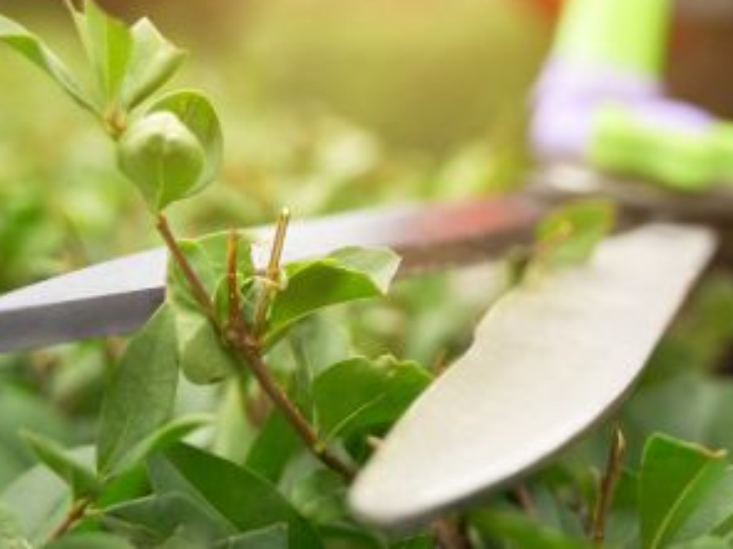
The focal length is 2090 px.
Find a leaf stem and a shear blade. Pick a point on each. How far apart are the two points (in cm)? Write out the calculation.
Leaf stem: pixel (249, 346), depth ~ 47.4 cm
Shear blade: pixel (532, 376), depth ~ 49.1 cm
Offset in the image plane ~ 6.5 cm
Depth offset = 49.1 - 47.4 = 1.7 cm
Straight-line distance = sqrt(offset in the image plane**2 + depth offset**2) = sqrt(6.5**2 + 1.7**2) = 6.7 cm
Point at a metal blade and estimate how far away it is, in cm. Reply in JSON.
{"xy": [147, 274], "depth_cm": 50.2}
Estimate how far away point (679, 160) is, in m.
0.742
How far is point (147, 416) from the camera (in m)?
0.493
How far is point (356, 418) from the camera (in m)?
0.488
